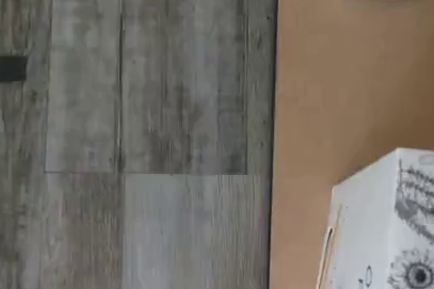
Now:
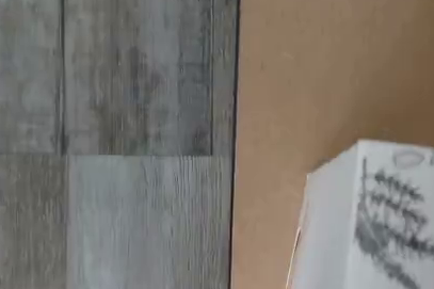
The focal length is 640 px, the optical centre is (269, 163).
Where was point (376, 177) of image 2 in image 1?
[408, 171]
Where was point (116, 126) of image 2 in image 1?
[165, 149]
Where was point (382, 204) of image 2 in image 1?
[412, 188]
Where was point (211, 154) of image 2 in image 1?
[246, 172]
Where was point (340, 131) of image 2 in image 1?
[359, 152]
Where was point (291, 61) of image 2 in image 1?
[319, 95]
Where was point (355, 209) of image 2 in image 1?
[395, 191]
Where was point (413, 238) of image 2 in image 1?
[432, 209]
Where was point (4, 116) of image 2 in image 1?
[70, 141]
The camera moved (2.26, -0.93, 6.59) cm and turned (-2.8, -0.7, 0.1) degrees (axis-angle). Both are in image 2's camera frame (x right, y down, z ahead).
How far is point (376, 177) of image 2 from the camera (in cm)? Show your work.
Same point in image 1: (408, 171)
Lens distortion: small
With the camera's turn undone = (408, 171) rotated by (2.8, 0.7, -0.1) degrees = (416, 139)
Parallax in x = 416 - 376 = 40 px
Pixels from centre = 416 - 269 = 147 px
Depth = (focal length · move right - pixels from centre · move ahead) / parallax = (640 · 2.26 - 147 · 6.59) / 40 = (1446.4 - 968.73) / 40 = 477.67 / 40 = 11.9 cm
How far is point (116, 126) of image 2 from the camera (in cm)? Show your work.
Same point in image 1: (165, 149)
Lens distortion: small
With the camera's turn undone = (165, 149) rotated by (2.8, 0.7, -0.1) degrees = (173, 118)
Parallax in x = 173 - 116 = 57 px
Pixels from centre = 173 - 269 = -96 px
Depth = (focal length · move right - pixels from centre · move ahead) / parallax = (640 · 2.26 - (-96) · 6.59) / 57 = (1446.4 - (-632.64)) / 57 = 2079.04 / 57 = 36.5 cm
